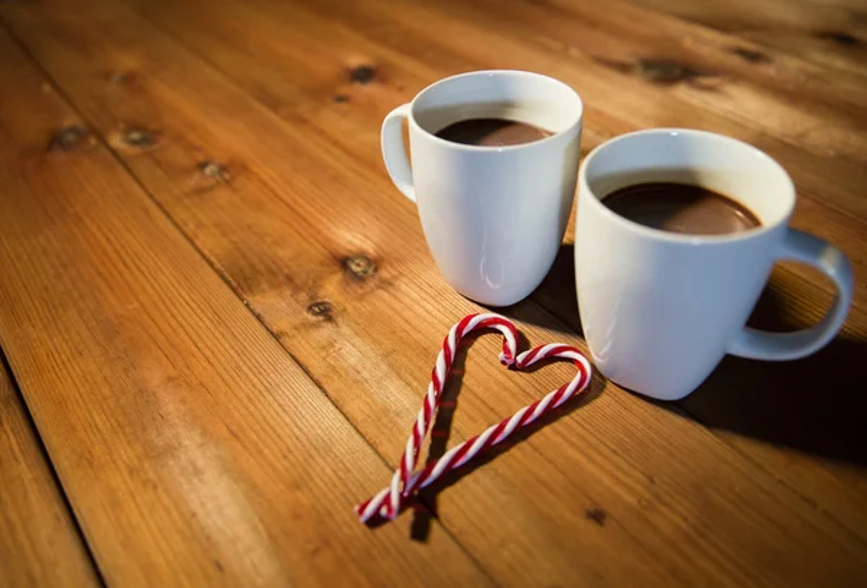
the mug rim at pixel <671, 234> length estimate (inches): 3
